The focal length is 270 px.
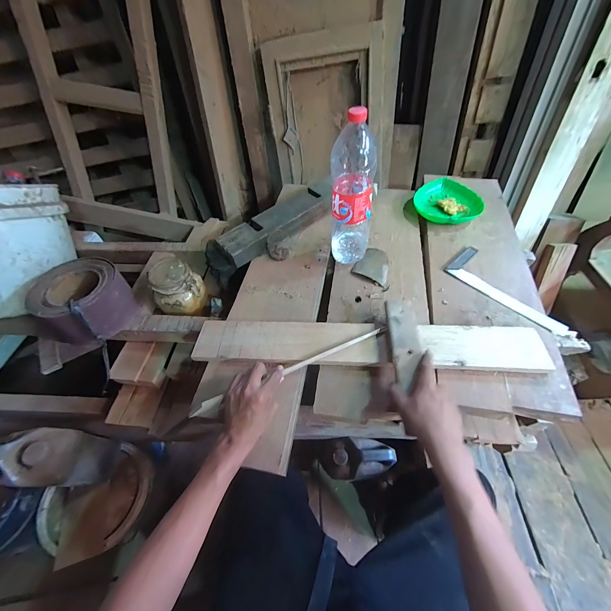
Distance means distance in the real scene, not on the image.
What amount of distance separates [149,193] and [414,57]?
1.211 m

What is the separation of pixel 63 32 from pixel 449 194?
51.84 inches

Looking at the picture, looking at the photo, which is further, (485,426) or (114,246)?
(114,246)

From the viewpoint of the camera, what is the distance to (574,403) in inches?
17.60

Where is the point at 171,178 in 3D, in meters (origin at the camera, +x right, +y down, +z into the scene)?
(-0.498, -0.474, 1.008)

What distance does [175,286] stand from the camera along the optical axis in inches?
24.73

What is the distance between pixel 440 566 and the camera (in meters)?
0.435

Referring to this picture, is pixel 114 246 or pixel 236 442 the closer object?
pixel 236 442

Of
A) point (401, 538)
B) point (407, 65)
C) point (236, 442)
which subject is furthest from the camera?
point (407, 65)

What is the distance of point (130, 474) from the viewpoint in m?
0.789

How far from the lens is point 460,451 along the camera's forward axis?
0.345m

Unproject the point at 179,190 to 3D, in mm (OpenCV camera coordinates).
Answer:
(-513, -467, 1101)

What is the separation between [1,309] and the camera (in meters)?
0.644

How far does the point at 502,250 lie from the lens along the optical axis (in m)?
0.674

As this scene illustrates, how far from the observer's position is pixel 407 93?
39.38 inches

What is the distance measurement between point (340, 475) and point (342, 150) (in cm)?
82.4

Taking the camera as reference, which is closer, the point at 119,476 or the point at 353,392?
the point at 353,392

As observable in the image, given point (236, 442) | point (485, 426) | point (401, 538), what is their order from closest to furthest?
1. point (236, 442)
2. point (401, 538)
3. point (485, 426)

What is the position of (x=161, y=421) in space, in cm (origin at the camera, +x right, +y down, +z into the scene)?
(-33.6, 27.2, 63.2)

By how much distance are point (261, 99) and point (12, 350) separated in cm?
107.1

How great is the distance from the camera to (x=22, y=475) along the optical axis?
1.843ft

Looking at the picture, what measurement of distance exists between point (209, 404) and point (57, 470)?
475 millimetres

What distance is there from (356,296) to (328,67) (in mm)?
709
